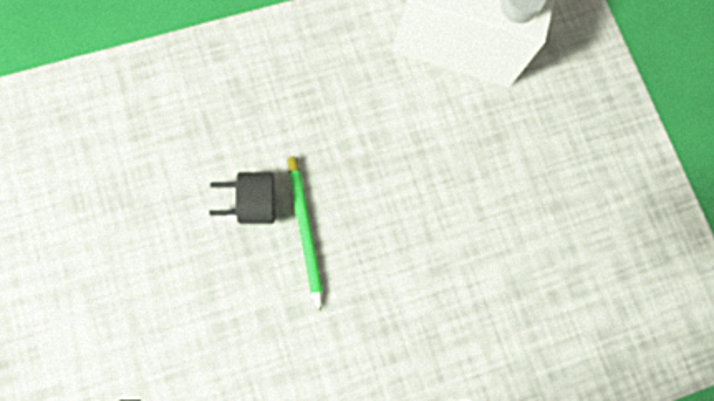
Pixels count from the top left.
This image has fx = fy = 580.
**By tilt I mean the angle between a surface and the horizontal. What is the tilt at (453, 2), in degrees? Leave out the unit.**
1

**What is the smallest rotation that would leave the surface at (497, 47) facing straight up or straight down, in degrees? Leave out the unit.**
90

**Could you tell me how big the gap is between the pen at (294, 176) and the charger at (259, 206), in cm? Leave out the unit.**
1.0

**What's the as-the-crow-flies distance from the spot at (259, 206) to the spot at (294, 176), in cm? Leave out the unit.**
3.8

